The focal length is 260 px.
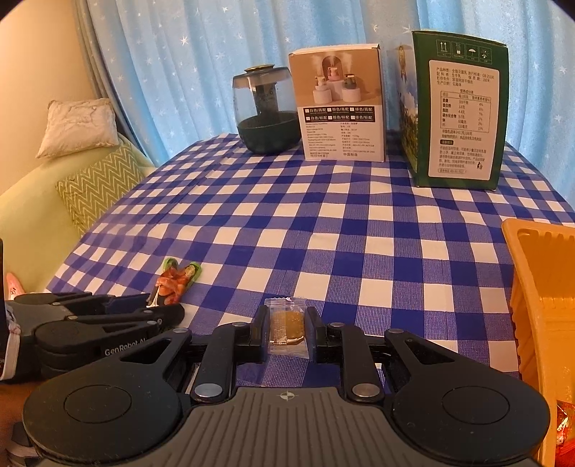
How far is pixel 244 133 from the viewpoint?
18.41 inches

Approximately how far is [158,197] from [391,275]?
1.317 ft

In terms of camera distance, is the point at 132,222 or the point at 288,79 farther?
the point at 288,79

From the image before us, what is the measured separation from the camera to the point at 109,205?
96.6 centimetres

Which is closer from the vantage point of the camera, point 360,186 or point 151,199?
point 360,186

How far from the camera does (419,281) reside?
213 mm

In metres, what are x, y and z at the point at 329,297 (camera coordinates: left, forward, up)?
(-0.035, 0.222, -0.041)

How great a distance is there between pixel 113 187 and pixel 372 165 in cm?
107.6

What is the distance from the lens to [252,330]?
0.102 m

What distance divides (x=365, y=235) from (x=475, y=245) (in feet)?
0.393

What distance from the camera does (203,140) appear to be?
0.664 metres

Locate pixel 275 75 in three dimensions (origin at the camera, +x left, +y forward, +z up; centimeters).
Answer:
(2.1, 40.4, 30.5)

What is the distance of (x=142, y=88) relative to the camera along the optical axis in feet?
3.044

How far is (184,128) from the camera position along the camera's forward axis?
3.330 feet

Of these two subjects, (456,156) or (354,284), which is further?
(456,156)

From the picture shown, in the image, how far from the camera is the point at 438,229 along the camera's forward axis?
0.830 ft

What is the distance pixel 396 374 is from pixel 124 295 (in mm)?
296
